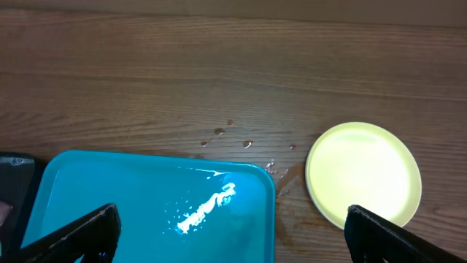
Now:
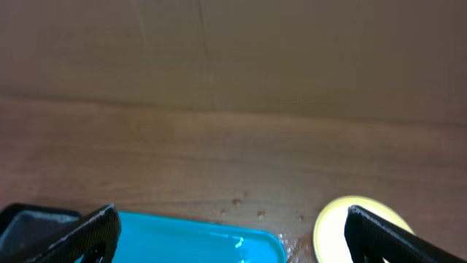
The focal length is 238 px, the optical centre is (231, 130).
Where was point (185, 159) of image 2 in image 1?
[155, 83]
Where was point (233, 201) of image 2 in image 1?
[215, 131]
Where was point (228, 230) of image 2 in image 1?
[210, 164]
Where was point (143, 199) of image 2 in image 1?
[109, 133]
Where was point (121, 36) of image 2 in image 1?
out of view
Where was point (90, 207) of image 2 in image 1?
[48, 147]
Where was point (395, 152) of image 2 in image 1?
[408, 65]
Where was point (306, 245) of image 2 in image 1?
[297, 175]
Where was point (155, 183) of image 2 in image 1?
[120, 113]
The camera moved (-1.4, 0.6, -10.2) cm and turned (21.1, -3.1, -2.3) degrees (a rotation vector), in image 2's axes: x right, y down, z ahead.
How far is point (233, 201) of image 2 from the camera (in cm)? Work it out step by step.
Match in image 1: (215, 131)
Lens distortion: small
Corrected for the turn = (215, 131) rotated by (-21.1, 3.1, 2.3) degrees = (225, 222)
Disparity in y = 222 − 201 = 21 px
Pixels from centre = 222 − 130 = 92 px
Depth = (focal length × move down − pixels from centre × move ahead) / disparity = (238 × 0.6 − 92 × (-10.2)) / 21 = (142.8 − (-938.4)) / 21 = 1081.2 / 21 = 51.5 cm
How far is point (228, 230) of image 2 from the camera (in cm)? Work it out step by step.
Match in image 1: (210, 164)
Lens distortion: small
Corrected for the turn = (210, 164) rotated by (-21.1, 3.1, 2.3) degrees = (218, 262)
Disparity in y = 262 − 230 = 32 px
Pixels from centre = 262 − 130 = 132 px
Depth = (focal length × move down − pixels from centre × move ahead) / disparity = (238 × 0.6 − 132 × (-10.2)) / 32 = (142.8 − (-1346.4)) / 32 = 1489.2 / 32 = 46.5 cm
